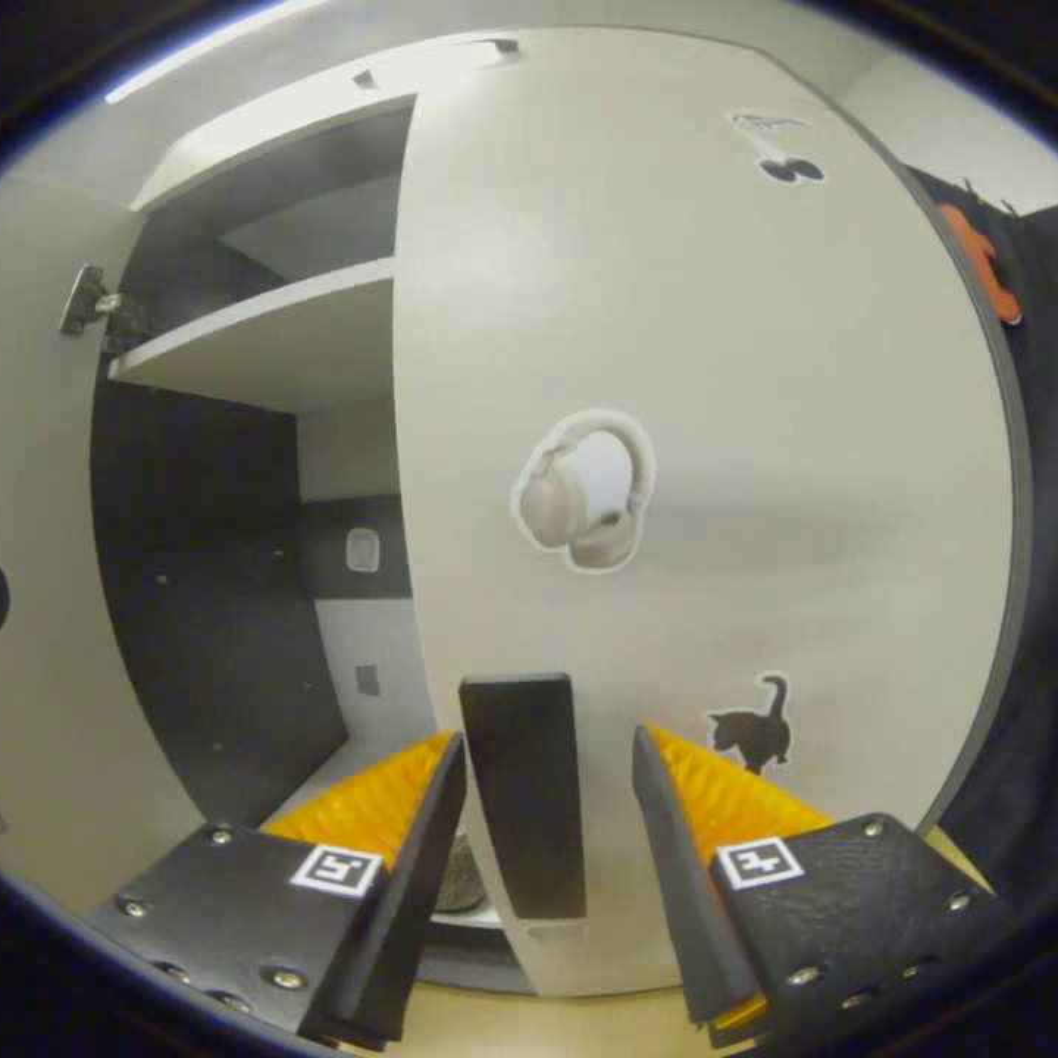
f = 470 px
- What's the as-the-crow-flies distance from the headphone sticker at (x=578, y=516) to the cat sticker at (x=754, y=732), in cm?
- The vector from the headphone sticker at (x=578, y=516) to the cat sticker at (x=754, y=732) has a length of 11.8 cm.
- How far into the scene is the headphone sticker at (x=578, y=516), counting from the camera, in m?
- The camera sees the headphone sticker at (x=578, y=516) at a depth of 0.152 m.
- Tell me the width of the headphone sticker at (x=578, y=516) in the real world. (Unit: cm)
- A grasp on the headphone sticker at (x=578, y=516) requires a jaw opening of about 4.4 cm.
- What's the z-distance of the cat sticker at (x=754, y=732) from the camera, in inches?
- From the lens, the cat sticker at (x=754, y=732) is about 6.2 in away.
